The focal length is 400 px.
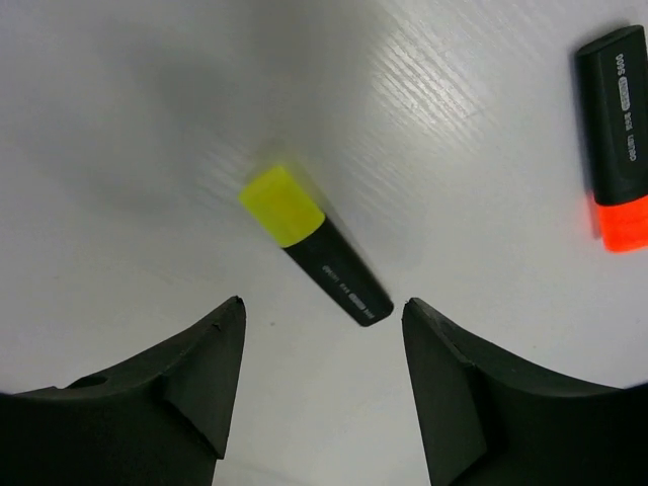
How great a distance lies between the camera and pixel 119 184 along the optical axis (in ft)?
0.597

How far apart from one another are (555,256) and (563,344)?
0.078 meters

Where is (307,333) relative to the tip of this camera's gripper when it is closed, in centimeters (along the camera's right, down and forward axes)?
(-1.2, 3.0, 9.3)

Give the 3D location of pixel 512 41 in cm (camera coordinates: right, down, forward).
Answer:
(7.2, -8.2, 15.6)

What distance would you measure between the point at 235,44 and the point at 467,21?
0.089 m

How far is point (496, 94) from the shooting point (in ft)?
0.549

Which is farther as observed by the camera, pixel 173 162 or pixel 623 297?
pixel 623 297

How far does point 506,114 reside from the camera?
0.172 metres

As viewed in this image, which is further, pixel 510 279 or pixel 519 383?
pixel 510 279

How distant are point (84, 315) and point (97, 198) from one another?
80 mm

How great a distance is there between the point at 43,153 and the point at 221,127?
8.0 centimetres

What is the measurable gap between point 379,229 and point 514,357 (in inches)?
4.68

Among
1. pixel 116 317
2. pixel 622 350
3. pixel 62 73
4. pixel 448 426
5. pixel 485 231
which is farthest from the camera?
pixel 622 350

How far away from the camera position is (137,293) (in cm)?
21.8

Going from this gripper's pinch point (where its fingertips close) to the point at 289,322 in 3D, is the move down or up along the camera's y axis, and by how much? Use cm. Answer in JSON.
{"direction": "down", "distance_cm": 2.3}

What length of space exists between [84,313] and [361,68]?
199mm

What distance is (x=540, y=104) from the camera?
171mm

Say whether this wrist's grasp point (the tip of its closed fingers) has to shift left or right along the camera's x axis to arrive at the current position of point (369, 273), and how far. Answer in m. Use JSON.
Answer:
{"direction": "right", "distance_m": 0.023}

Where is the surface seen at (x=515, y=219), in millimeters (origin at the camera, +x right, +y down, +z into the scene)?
(94, -15, 203)

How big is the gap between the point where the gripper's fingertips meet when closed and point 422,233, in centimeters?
8.1

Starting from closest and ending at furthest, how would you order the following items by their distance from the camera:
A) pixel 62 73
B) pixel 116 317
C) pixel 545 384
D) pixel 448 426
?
pixel 545 384, pixel 448 426, pixel 62 73, pixel 116 317

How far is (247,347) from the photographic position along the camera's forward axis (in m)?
0.247

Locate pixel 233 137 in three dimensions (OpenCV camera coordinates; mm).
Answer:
(-42, -48, 172)

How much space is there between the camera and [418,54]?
0.515 ft

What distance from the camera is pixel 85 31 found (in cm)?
14.7

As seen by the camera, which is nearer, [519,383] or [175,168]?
[519,383]

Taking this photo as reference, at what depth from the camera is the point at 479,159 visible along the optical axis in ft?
0.602
